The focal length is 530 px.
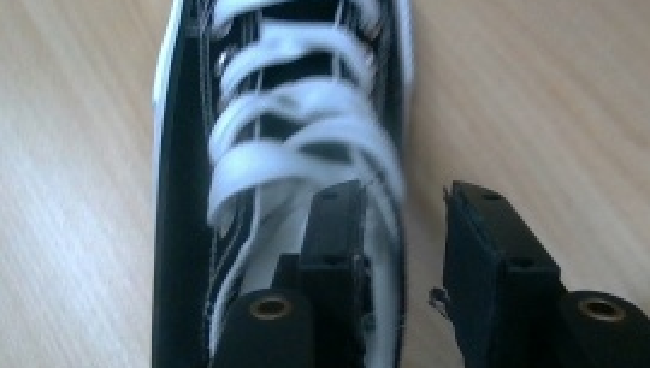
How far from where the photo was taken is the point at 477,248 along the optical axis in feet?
0.27

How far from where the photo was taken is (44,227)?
0.20 metres

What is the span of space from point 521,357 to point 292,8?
0.375ft

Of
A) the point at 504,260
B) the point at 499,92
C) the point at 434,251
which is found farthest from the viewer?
the point at 499,92

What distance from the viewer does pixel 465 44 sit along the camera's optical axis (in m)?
0.22

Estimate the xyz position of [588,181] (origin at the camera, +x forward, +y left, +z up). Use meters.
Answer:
(0.198, -0.103, 0.001)

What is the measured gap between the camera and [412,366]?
17.6 centimetres

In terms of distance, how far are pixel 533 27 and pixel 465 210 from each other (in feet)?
0.52

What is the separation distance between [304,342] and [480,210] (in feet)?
0.14

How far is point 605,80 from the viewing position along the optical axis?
21.3 centimetres

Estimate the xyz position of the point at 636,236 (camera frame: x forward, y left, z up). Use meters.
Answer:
(0.191, -0.118, -0.020)

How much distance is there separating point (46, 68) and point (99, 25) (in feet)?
0.09

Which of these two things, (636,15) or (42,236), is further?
(636,15)

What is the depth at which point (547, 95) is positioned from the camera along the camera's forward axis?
0.21 meters

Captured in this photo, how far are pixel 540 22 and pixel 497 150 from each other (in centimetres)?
6.5

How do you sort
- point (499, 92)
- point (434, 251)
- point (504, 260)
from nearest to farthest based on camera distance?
point (504, 260) < point (434, 251) < point (499, 92)

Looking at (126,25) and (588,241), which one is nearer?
(588,241)

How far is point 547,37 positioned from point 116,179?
184 mm

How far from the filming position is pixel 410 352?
0.18 meters

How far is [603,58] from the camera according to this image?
21.7cm

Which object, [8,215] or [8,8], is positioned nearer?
[8,215]

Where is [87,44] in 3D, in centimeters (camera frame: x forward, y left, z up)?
(22.0, 9.6, 5.7)

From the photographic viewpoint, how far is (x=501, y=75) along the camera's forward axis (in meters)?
0.21
